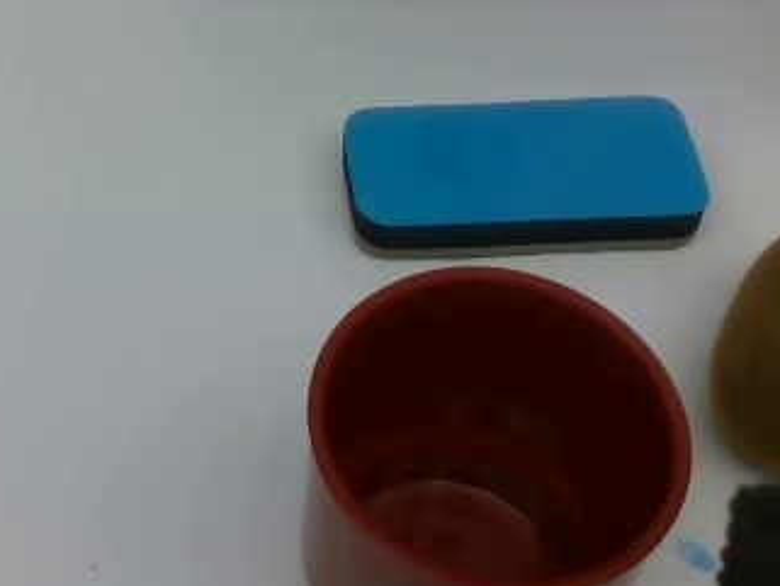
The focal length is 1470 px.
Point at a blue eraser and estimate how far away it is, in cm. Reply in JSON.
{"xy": [533, 173], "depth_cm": 48.0}
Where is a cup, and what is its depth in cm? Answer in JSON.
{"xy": [501, 441], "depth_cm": 40.5}
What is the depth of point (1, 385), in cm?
44.5
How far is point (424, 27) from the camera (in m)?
0.55
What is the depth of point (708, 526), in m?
0.42
